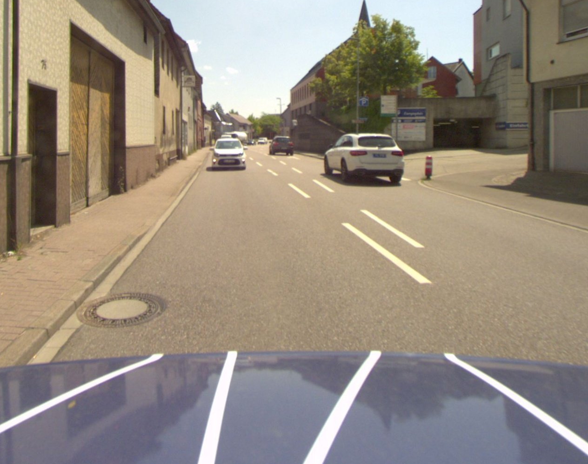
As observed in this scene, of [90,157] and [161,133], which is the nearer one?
[90,157]

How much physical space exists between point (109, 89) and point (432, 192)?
10.2 meters

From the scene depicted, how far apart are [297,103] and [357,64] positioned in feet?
107

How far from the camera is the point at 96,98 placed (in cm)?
867

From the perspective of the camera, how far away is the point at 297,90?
209ft

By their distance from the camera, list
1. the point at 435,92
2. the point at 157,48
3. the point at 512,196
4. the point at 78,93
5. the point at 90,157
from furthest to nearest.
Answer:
the point at 435,92 > the point at 157,48 > the point at 512,196 > the point at 90,157 > the point at 78,93

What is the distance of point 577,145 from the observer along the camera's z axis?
14.9 meters

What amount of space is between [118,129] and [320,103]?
1428 inches

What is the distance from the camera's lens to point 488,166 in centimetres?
2153

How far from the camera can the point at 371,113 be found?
32.4 meters

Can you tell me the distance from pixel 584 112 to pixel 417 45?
698 inches

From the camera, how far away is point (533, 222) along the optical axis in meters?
9.69

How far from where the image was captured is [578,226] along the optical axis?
9.27 m

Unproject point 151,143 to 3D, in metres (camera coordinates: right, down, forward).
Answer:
(-4.86, -2.91, 13.47)

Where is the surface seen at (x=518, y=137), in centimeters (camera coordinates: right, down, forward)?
(1392, -619, 2851)

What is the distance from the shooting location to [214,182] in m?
15.2

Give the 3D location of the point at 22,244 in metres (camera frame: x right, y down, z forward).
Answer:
(-3.45, 0.18, 5.06)

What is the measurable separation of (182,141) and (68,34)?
19.4 meters

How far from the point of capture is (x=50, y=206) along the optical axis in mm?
6053

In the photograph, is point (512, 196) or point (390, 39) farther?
point (390, 39)

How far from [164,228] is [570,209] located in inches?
370

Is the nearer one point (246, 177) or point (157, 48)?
point (157, 48)

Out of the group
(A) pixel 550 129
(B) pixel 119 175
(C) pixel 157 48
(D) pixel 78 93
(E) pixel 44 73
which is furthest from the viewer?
(A) pixel 550 129
